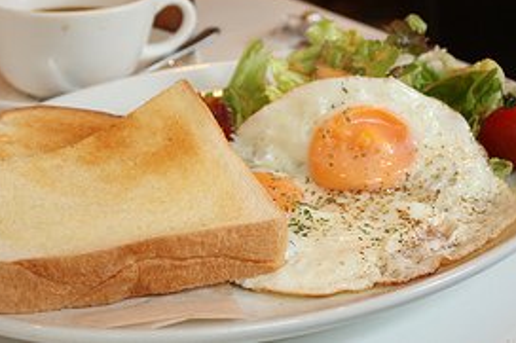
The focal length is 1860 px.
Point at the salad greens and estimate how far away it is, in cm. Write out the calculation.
Pixel: (367, 61)
Edges: (238, 67), (501, 71)
Span in the image = √((501 - 238)² + (71 - 67)²) = 263 px
Real span ≈ 12.5 cm
Distance = focal length · real span / span in the image = 1860 · 12.5 / 263 = 88.4 cm
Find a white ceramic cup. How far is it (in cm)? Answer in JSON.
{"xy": [73, 25], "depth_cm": 89.8}
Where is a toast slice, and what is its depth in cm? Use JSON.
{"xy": [118, 215], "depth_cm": 72.4}
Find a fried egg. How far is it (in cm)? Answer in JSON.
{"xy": [368, 186], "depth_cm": 77.6}
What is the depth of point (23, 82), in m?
0.916
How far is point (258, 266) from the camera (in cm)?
71.5
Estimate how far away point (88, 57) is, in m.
0.912
